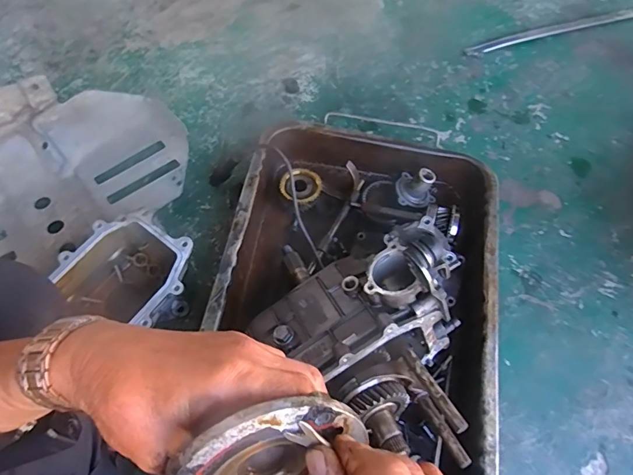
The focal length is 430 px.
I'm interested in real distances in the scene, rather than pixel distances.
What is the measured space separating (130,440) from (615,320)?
0.833 metres

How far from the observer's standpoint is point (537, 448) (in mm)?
679

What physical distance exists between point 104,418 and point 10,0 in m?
1.255

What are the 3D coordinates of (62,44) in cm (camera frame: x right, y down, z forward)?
(-59.3, -45.0, 99.8)

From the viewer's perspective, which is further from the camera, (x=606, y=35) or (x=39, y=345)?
(x=606, y=35)

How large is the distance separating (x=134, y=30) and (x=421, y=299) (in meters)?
0.931

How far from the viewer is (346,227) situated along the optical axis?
0.808 m

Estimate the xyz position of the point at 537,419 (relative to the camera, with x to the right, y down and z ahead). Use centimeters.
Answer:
(36.1, 29.7, 70.0)

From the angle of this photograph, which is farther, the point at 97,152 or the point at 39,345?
the point at 97,152

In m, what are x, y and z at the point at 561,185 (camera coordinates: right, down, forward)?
(0.492, -0.105, 0.859)

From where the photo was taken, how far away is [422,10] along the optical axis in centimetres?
109.8

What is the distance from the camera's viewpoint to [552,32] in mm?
1056

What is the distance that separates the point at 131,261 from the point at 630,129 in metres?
1.034

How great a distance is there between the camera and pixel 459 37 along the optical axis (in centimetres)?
104.8

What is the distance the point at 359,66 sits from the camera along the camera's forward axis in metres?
1.003

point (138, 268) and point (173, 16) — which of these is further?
point (173, 16)

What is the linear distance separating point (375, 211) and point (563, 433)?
1.555 feet

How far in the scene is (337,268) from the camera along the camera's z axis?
2.074 ft

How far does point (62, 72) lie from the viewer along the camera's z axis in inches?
37.86

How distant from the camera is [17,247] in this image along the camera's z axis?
2.520ft

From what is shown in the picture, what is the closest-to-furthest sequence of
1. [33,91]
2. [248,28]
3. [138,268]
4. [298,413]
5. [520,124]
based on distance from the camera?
[298,413] < [138,268] < [33,91] < [520,124] < [248,28]

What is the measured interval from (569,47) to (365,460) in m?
1.174

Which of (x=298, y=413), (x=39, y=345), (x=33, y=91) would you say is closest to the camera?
(x=298, y=413)
